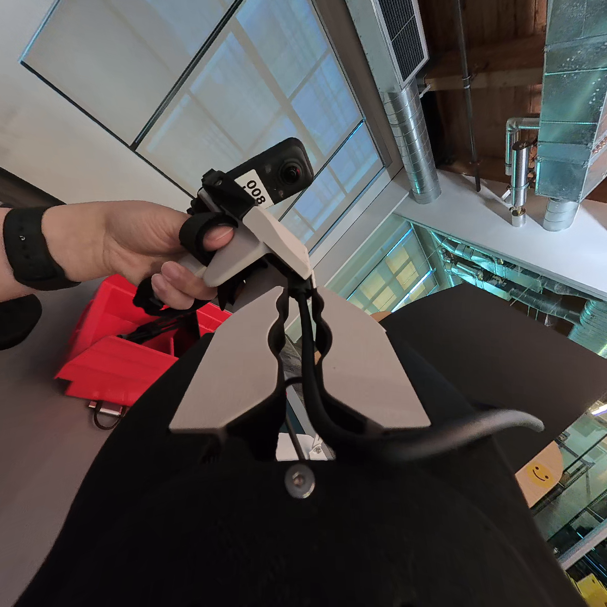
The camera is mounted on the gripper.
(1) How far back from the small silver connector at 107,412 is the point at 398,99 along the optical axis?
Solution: Approximately 205 centimetres.
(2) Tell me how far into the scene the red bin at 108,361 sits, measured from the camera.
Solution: Approximately 28 centimetres.
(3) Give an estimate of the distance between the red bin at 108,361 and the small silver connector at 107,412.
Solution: Approximately 7 centimetres.
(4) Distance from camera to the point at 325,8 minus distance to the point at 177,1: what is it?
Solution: Approximately 38 centimetres.
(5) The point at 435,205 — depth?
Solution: Approximately 326 centimetres.
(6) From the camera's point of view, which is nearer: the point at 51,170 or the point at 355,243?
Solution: The point at 51,170.
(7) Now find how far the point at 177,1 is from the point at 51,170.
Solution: Approximately 160 centimetres.
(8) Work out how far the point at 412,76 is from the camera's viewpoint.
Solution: Approximately 212 centimetres.
